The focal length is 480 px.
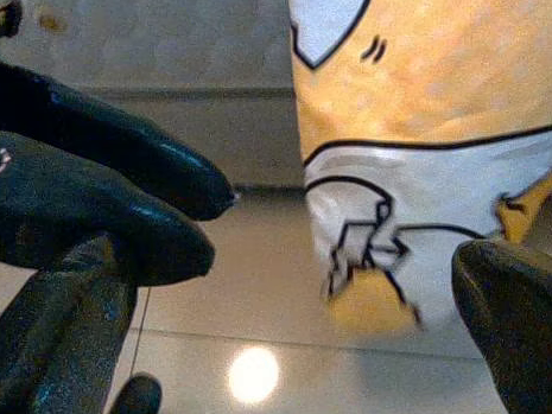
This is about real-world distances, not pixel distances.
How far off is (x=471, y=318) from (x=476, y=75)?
0.872 feet

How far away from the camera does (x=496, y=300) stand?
0.088 meters

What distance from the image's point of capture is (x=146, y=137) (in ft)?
0.485

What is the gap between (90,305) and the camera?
0.075 m

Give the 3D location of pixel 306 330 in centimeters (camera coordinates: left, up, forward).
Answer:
(-4.6, -18.4, 71.7)

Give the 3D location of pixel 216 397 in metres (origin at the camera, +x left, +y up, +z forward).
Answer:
(0.085, -0.274, 0.684)

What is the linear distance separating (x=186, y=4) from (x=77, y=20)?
135 millimetres

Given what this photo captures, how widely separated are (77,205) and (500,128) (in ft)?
1.006

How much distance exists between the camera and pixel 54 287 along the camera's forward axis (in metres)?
0.073

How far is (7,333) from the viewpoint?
65 mm

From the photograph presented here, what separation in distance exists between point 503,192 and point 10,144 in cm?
33.2

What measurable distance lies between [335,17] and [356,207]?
0.141 m

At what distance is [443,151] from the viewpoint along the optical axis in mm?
335

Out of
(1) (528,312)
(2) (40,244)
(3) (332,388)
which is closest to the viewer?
(1) (528,312)

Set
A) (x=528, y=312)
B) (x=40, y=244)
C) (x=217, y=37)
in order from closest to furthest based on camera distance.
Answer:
(x=528, y=312)
(x=40, y=244)
(x=217, y=37)

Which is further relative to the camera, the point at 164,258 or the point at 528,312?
the point at 164,258

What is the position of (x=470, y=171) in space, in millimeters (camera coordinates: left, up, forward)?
(-136, 25, 339)

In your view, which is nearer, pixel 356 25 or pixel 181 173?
pixel 181 173

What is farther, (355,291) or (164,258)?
(355,291)

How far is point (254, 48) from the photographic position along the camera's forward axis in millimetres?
549

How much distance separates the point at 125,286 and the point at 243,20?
480 millimetres

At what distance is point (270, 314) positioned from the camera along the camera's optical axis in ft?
2.407

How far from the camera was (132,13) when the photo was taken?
1.715 feet
